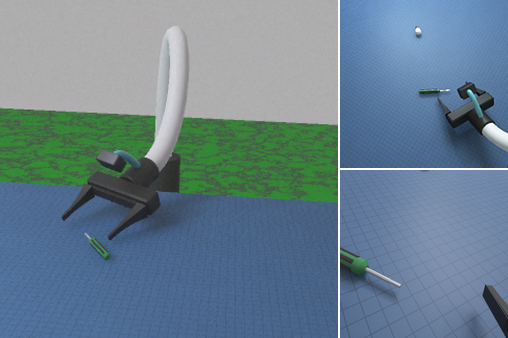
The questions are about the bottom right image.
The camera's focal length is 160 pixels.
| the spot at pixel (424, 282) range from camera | 13.5 cm |
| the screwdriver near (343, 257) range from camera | 12.5 cm |
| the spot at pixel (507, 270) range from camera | 15.7 cm |
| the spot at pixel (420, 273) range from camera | 14.1 cm |
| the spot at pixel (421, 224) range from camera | 18.9 cm |
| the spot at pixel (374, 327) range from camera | 10.6 cm |
